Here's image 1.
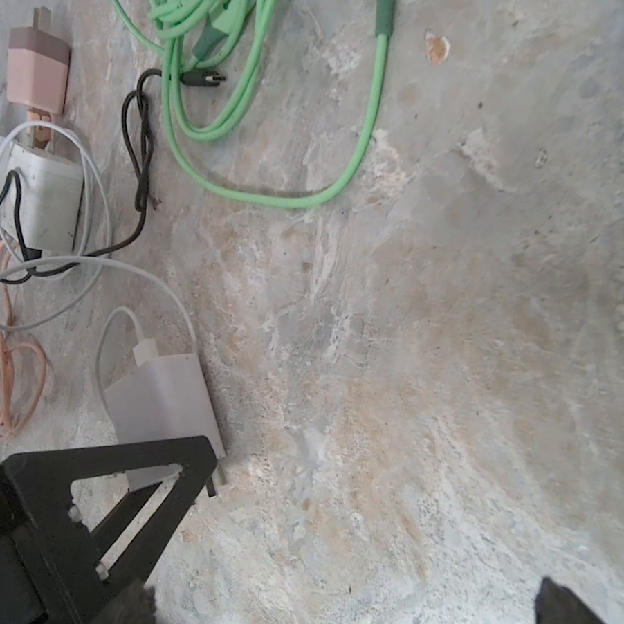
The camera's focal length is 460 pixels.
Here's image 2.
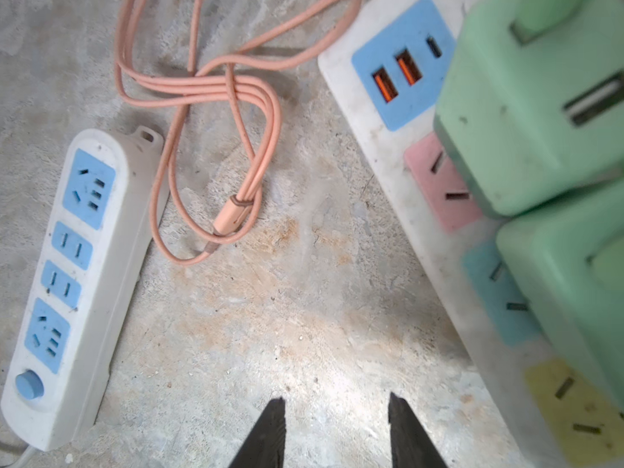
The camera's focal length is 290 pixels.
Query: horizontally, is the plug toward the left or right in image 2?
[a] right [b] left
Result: [a]
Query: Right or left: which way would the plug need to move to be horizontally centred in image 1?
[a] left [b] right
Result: [b]
